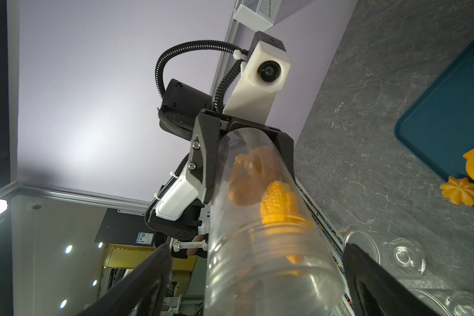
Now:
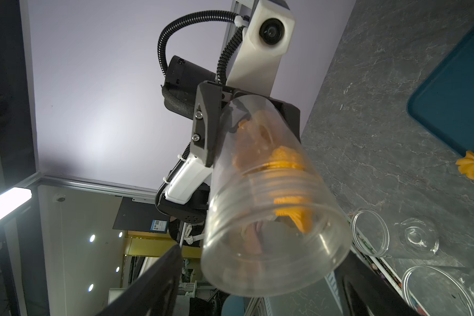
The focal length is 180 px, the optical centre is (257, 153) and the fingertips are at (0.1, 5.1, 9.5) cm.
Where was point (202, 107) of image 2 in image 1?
[199, 138]
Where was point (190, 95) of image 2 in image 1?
[186, 118]
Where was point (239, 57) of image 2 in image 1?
[237, 89]
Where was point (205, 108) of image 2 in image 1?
[203, 139]
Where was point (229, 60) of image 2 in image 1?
[227, 89]
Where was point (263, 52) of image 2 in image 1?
[260, 88]
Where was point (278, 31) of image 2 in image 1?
[275, 71]
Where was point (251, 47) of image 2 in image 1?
[249, 83]
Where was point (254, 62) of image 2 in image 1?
[251, 95]
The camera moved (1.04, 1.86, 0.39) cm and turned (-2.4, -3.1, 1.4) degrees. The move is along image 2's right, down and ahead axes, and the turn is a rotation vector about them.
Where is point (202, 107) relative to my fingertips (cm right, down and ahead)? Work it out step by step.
Match in image 1: (199, 138)
Lens distortion: small, but non-square pixels can throw off triangulation
Depth ≈ 15.0 cm
Right of the camera ≈ -4.6 cm
Down from the camera ≈ -3.5 cm
From the fingertips = (right, down, depth) - fingertips = (-4.6, -3.5, 15.0) - (0.1, 5.1, 9.5) = (-4.7, -8.6, 5.5) cm
Would the fingertips close on that exact spot? no
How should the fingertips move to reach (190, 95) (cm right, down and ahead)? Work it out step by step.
Match in image 1: (186, 118)
Lens distortion: small, but non-square pixels can throw off triangulation
Depth ≈ 22.8 cm
Right of the camera ≈ -8.5 cm
Down from the camera ≈ -6.8 cm
From the fingertips = (right, down, depth) - fingertips = (-8.5, -6.8, 22.8) - (0.1, 5.1, 9.5) = (-8.6, -11.9, 13.3) cm
Would the fingertips close on that exact spot? no
